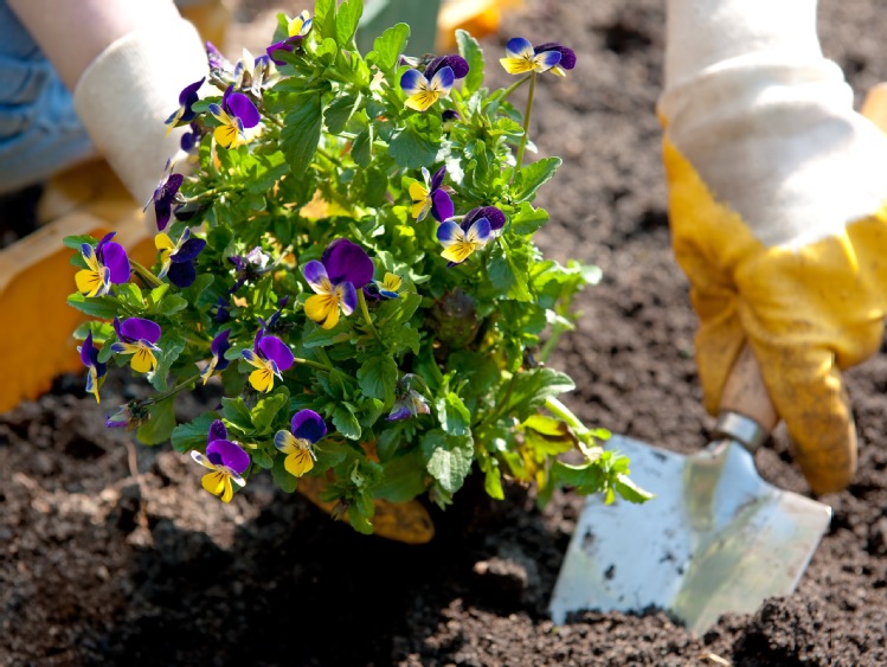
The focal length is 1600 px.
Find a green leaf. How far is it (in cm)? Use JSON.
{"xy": [302, 133], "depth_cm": 55.8}
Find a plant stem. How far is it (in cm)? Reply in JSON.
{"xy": [526, 122], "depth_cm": 58.7}
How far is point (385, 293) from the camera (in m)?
0.547
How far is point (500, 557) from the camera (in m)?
0.701
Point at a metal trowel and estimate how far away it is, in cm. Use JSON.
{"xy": [694, 526], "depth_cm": 71.3}
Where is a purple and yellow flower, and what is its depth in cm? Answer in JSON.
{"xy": [336, 281], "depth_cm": 53.0}
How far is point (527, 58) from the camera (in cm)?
57.6
